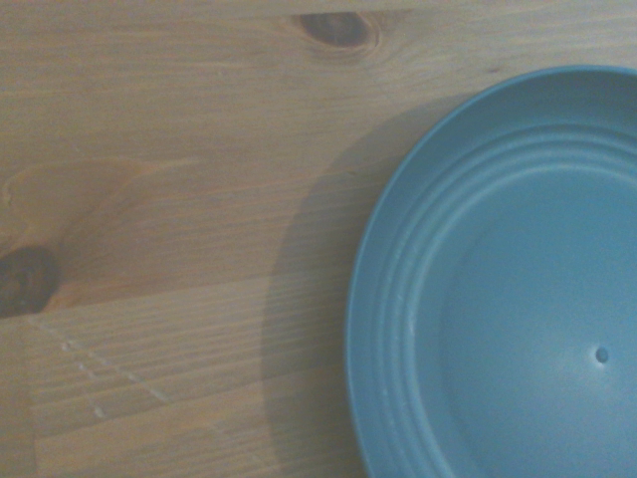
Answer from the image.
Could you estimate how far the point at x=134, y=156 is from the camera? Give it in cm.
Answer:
19.8cm.
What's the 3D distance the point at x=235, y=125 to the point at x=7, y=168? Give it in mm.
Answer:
73mm.
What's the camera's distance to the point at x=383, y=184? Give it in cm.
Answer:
21.4cm.
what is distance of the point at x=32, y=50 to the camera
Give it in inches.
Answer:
7.8in.
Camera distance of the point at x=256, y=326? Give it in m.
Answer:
0.195m.
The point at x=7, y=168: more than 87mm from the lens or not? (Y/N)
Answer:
Y.
